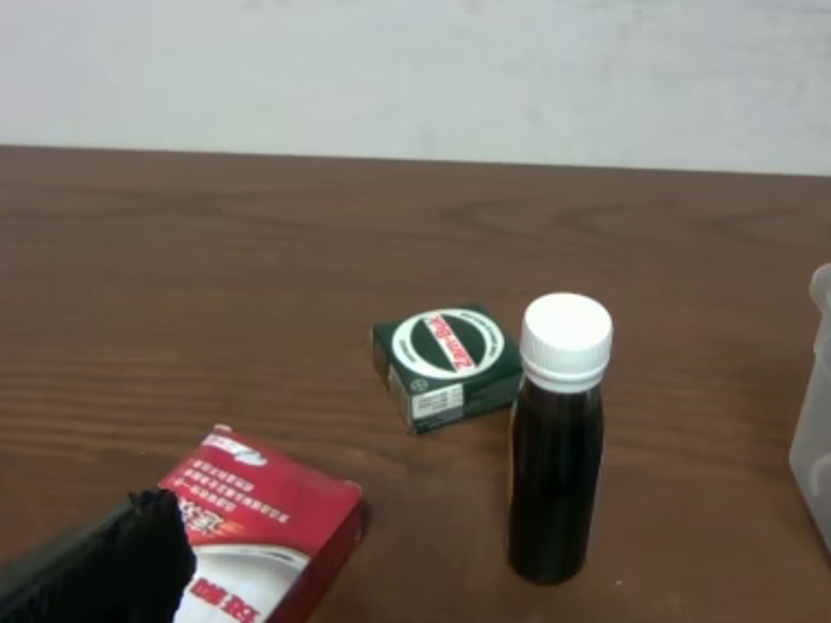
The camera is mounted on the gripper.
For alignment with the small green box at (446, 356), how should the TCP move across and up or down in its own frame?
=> You'd move 3.0 centimetres left and 12.0 centimetres down.
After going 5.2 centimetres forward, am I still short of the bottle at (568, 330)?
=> yes
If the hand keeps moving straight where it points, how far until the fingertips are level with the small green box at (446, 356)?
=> Approximately 22.4 centimetres.
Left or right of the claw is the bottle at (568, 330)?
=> Right for the bottle at (568, 330).
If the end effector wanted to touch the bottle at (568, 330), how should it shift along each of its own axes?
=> Shift 2.0 centimetres right, 4.6 centimetres down and 12.7 centimetres forward.
